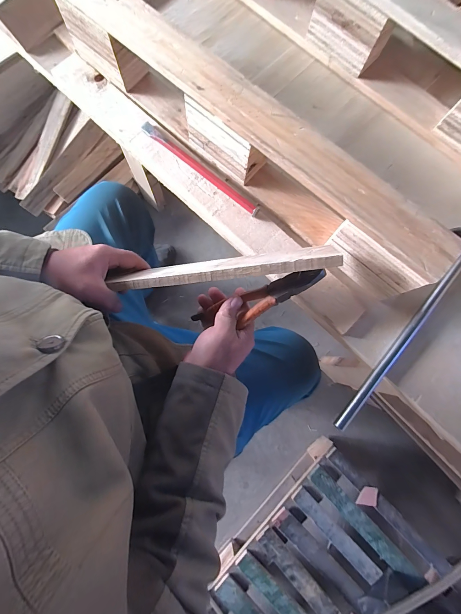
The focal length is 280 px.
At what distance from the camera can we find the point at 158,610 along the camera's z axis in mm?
220

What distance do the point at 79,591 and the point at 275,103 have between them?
48.2cm

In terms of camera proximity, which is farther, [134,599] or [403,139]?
[403,139]

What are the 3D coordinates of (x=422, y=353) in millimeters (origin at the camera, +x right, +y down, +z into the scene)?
(285, 68, 441)

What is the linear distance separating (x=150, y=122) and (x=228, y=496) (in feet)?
3.499

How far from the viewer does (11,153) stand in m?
1.021

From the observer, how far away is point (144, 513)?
291 millimetres

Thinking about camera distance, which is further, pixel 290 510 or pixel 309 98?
pixel 290 510

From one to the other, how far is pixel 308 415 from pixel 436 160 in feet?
2.726

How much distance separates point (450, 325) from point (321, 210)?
0.262 m

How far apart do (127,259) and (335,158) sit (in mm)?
295

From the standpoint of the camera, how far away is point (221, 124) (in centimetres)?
37.0

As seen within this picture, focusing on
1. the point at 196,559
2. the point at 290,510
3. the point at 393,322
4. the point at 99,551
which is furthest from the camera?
the point at 290,510

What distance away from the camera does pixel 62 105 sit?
36.28 inches

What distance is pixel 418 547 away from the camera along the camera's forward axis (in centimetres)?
84.4

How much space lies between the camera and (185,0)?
0.533m

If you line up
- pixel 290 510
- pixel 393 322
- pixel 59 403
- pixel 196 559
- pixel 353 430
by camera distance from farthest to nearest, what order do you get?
pixel 353 430 > pixel 290 510 > pixel 393 322 > pixel 196 559 > pixel 59 403

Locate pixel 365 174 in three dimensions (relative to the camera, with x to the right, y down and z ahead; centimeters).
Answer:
(16.1, -16.1, 34.8)

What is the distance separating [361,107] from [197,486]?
639 mm

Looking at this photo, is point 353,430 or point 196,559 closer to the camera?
point 196,559

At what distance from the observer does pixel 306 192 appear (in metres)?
0.453

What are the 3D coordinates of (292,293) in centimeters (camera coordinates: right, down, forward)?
(7.9, -1.9, 37.5)

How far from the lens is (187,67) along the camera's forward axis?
0.359 metres
